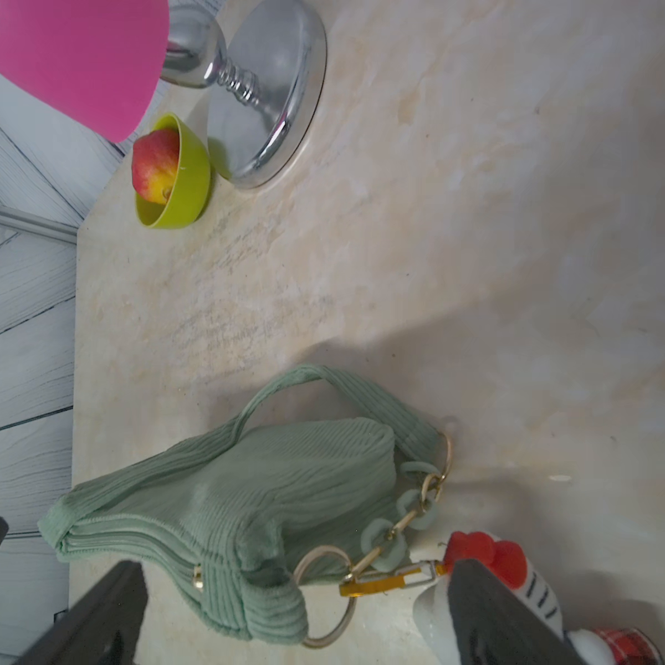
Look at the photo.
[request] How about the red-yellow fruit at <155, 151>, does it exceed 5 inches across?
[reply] No
